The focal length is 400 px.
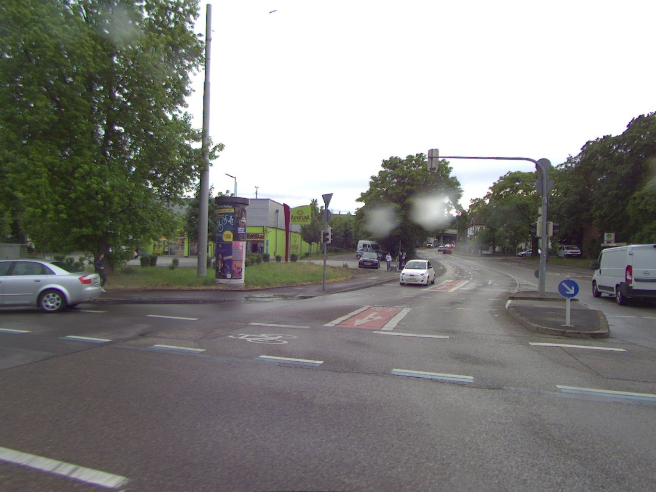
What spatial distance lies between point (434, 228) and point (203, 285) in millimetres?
40991

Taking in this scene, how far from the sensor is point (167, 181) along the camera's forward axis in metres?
20.5

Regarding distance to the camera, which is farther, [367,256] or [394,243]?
[394,243]

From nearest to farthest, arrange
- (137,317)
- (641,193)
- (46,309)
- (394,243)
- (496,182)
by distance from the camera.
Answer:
(137,317) < (46,309) < (641,193) < (394,243) < (496,182)

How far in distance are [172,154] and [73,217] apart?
15.2 feet

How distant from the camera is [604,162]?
130 feet

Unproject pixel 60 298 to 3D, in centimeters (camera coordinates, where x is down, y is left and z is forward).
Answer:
(137, 724, 1054)

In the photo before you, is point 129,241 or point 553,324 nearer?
point 553,324

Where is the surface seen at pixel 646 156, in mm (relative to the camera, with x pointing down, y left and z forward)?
(-7411, -27338, 36475)

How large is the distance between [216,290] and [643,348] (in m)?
14.0

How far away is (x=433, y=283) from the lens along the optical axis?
80.4 ft

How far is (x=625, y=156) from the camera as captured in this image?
125 ft

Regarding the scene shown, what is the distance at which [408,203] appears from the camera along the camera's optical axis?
51721mm

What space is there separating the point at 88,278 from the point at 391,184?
44.2 meters

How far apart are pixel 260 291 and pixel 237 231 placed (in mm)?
2983

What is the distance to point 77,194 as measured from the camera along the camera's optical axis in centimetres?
1485

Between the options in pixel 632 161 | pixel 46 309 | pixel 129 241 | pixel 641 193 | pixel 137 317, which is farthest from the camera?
pixel 632 161

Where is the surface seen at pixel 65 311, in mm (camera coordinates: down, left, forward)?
(1502, 6241, 9233)

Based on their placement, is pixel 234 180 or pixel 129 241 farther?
pixel 234 180

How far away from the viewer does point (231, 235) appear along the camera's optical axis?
18.4 meters

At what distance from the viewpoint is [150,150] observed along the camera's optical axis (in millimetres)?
17226

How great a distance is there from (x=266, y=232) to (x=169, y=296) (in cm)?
3804

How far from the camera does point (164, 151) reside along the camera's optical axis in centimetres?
1748
